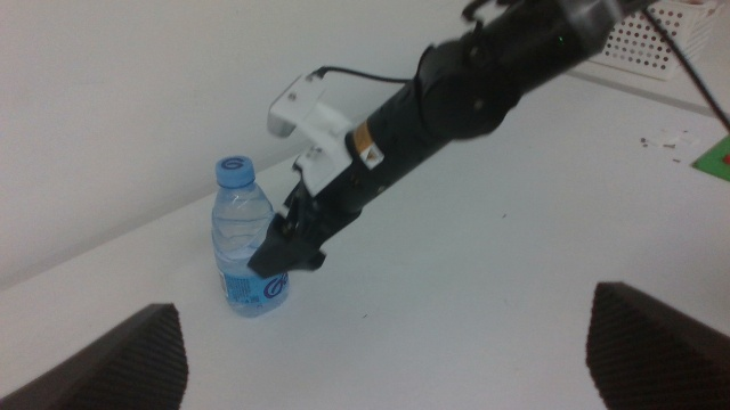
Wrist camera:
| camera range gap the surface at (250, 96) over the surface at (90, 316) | 173 mm |
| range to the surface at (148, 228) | 641 mm |
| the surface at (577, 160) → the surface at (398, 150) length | 448 mm |
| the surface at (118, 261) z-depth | 596 mm |
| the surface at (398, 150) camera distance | 377 mm |
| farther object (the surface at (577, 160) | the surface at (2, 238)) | the surface at (577, 160) |
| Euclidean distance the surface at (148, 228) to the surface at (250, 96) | 220 mm |
